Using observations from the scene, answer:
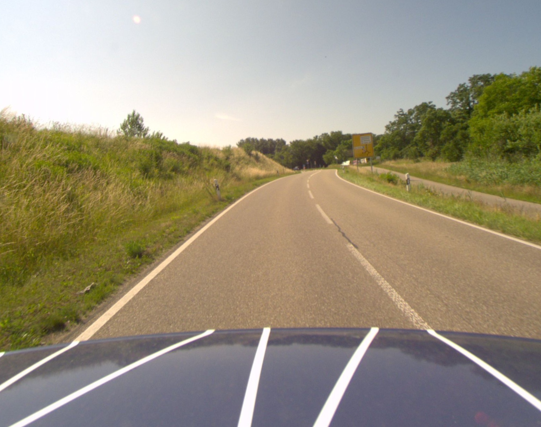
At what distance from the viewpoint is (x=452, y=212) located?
28.7 ft

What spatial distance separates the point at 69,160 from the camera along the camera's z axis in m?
11.2

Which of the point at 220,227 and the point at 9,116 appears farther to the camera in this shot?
the point at 9,116

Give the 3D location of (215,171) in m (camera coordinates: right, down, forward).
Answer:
(-4.77, -3.72, 27.12)

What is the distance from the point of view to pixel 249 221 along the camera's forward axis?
952 centimetres

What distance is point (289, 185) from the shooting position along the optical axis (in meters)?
21.2

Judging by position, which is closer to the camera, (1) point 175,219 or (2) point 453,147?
(1) point 175,219

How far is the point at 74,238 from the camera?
7.22m

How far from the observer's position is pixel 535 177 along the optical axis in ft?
62.9

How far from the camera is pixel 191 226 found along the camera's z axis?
8.66 m

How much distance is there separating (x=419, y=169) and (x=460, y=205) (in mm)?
33593

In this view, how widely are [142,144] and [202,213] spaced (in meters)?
13.2

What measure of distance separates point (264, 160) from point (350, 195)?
41976mm

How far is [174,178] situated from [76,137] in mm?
5451

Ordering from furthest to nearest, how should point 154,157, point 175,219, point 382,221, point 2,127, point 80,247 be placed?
point 154,157 > point 2,127 > point 175,219 > point 382,221 > point 80,247

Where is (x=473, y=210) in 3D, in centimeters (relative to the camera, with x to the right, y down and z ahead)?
(525, -12, 843)

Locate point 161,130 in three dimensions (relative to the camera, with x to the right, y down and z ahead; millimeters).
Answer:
(-18425, -13871, 51754)

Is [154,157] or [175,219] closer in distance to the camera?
[175,219]

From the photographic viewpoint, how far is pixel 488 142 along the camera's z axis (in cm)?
2769

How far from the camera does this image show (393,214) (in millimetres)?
9254

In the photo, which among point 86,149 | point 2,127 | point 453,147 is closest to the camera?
point 2,127

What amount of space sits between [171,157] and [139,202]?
12258mm

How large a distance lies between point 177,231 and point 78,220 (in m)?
2.55
